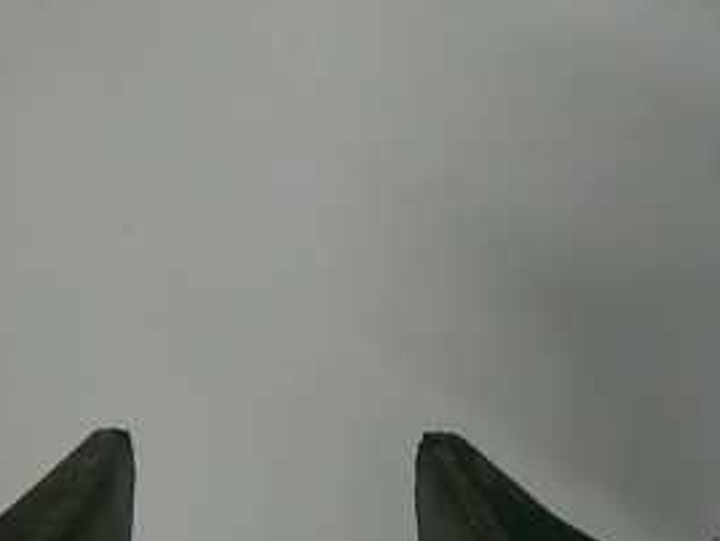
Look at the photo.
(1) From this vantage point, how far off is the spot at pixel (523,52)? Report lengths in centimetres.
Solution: 27.8 cm
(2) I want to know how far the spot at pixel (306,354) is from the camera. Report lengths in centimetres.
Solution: 32.8 cm
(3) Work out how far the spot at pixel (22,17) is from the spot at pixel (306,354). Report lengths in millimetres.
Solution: 177 mm
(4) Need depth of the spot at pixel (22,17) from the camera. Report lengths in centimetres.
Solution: 39.4 cm
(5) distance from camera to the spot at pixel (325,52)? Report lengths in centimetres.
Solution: 31.4 cm
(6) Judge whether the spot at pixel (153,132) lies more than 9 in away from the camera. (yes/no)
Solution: Yes
